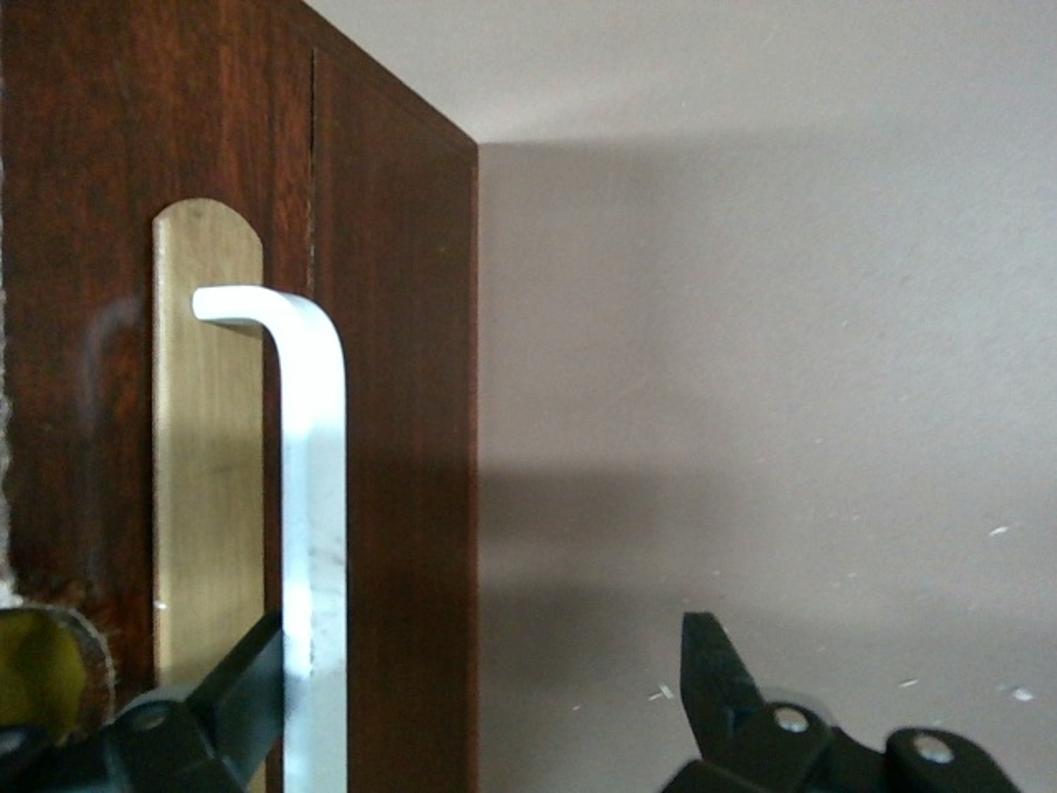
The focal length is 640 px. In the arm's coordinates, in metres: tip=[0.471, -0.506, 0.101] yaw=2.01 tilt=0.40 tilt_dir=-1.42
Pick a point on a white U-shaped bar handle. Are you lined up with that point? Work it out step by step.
White U-shaped bar handle: at (303, 331)
Going straight down, the gripper lands at: (608, 556)
Offset right in the picture ≈ -0.023 m
Offset up in the picture ≈ 0.078 m
Picture right, in the arm's axes = (cos(yaw), sin(yaw)) = (cos(2.01), sin(2.01)) = (-0.425, 0.905)
Picture up, in the arm's axes = (-sin(yaw), cos(yaw)) = (-0.905, -0.425)
Move = offset right * picture right + offset up * picture up = -0.023 * (-0.425, 0.905) + 0.078 * (-0.905, -0.425) = (-0.061, -0.054) m
Target = tip + move = (0.471, -0.506) + (-0.061, -0.054) = (0.410, -0.560) m
Distance to move = sqrt((-0.061)^2 + (-0.054)^2) = 0.081 m
Lined up (within 0.02 m)? 0.081 >= 0.02, so no
